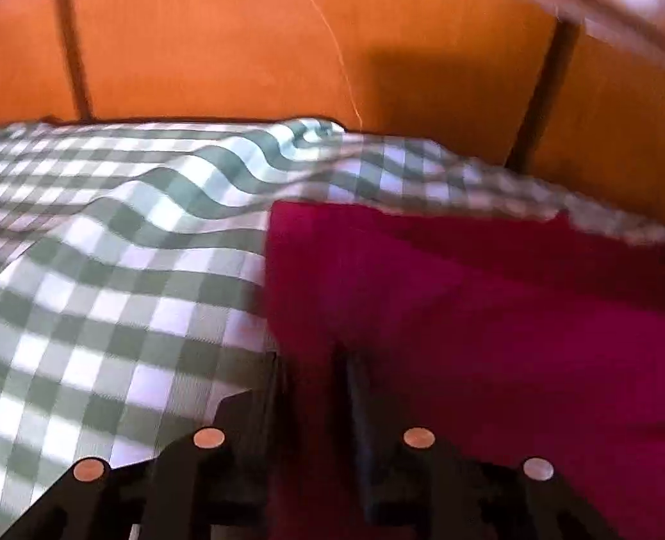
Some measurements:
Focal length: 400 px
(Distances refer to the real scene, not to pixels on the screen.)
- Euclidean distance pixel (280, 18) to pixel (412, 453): 25 cm
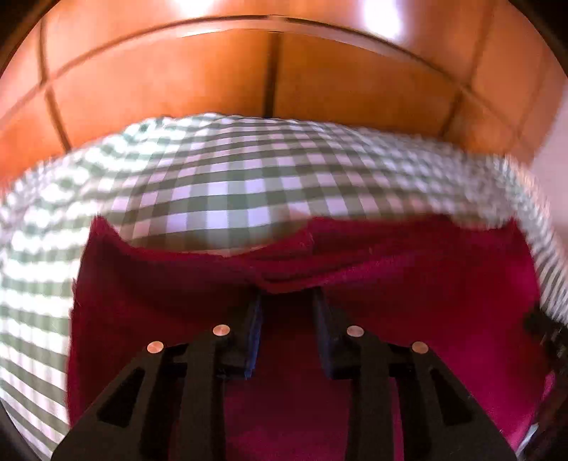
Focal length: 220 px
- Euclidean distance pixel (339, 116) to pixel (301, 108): 7 cm
